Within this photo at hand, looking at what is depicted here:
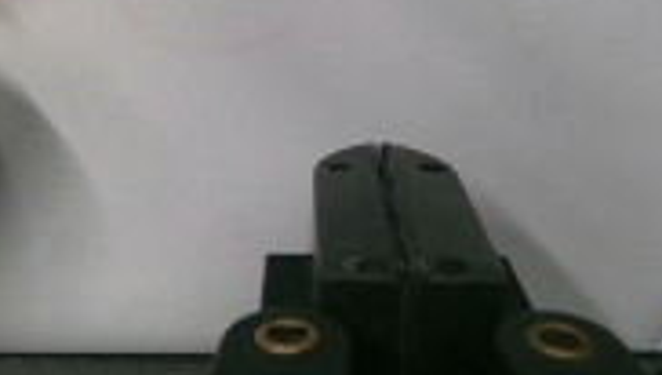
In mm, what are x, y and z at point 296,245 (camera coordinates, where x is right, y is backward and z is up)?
(-5, -118, -8)

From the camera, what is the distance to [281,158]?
0.12 meters

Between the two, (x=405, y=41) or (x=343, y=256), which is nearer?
(x=343, y=256)

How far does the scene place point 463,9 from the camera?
0.425 ft

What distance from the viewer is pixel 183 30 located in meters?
0.13

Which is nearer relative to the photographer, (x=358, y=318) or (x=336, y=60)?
(x=358, y=318)

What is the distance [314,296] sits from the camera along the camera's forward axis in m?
0.07

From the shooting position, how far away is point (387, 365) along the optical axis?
73 millimetres

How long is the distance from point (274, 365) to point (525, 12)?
0.09 m

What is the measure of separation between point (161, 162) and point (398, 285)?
0.06 meters

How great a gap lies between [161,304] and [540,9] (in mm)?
76

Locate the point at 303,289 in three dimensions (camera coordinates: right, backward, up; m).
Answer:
(-0.003, -0.083, -0.011)

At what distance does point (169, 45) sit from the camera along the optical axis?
130 mm

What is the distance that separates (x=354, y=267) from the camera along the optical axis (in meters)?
0.07

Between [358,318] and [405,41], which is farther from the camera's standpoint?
[405,41]

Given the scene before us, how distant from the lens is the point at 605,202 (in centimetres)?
11.8

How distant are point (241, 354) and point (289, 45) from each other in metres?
0.07

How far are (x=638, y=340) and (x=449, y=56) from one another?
0.165 feet

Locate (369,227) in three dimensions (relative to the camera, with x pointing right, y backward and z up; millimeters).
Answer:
(4, -80, -4)

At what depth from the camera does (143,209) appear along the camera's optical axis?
0.396ft

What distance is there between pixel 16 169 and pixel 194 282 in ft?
0.12
